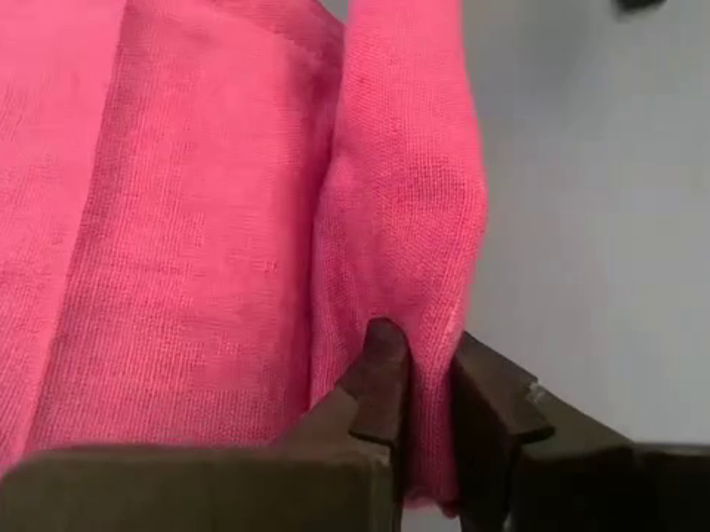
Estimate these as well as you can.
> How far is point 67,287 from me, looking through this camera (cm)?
~9.9cm
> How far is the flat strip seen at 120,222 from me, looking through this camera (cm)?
~10.6cm
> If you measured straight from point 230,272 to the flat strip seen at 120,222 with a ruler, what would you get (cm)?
~2.5cm
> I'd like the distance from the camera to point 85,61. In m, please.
~0.113m
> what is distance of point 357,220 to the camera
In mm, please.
~103mm
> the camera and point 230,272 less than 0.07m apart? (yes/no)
no
